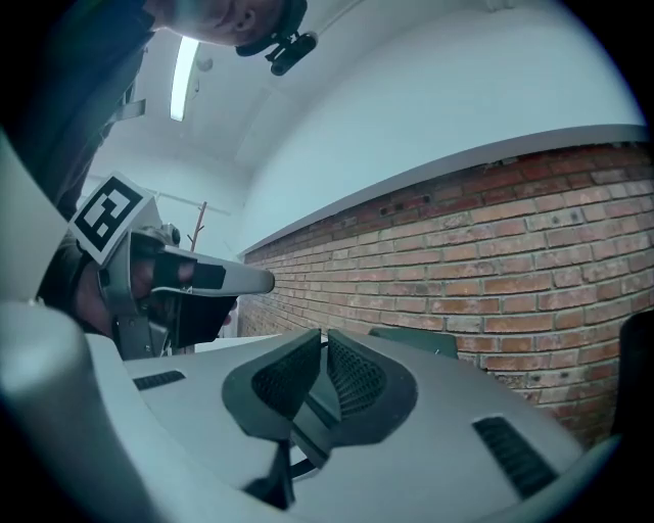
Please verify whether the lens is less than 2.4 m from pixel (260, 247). Yes
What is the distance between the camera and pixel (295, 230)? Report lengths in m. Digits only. 1.143
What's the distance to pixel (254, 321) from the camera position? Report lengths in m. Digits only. 1.583
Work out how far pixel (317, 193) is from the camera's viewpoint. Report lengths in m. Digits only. 0.853
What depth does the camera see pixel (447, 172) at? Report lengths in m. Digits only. 0.431
